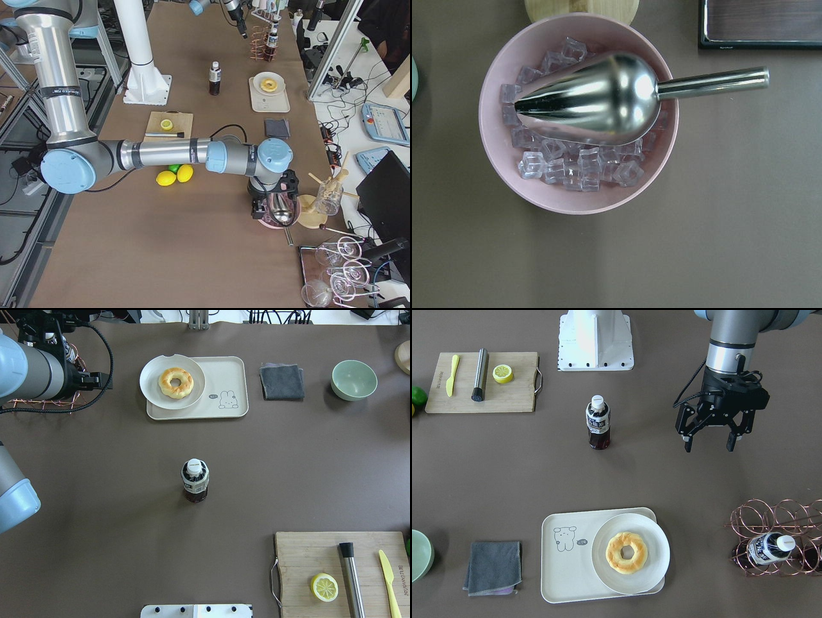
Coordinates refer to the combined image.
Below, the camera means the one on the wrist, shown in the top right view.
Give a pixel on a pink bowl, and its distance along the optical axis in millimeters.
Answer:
(558, 204), 308 millimeters

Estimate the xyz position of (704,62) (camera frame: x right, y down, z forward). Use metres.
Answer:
(0.114, -0.118, 0.386)

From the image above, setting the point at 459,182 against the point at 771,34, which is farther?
the point at 459,182

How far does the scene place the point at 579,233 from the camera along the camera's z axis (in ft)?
1.284

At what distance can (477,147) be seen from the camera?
0.399 meters

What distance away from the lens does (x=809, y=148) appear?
1.241 ft

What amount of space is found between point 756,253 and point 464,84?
44.4 centimetres

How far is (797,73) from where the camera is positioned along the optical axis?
1.247ft

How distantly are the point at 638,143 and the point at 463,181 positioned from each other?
0.810 ft

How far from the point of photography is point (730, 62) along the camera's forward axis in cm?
38.4

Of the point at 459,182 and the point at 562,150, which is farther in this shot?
the point at 459,182

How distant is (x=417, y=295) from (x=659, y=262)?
0.331 metres

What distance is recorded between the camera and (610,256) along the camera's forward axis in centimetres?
38.9

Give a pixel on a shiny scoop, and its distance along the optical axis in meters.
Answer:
[597,96], 0.281 meters

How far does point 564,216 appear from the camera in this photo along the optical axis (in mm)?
393

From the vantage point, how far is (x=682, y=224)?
15.15 inches

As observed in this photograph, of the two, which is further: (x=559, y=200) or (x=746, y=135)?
(x=746, y=135)

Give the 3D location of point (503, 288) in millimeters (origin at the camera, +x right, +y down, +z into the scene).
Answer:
(-152, 181, 395)

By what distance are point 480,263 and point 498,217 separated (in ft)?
0.219
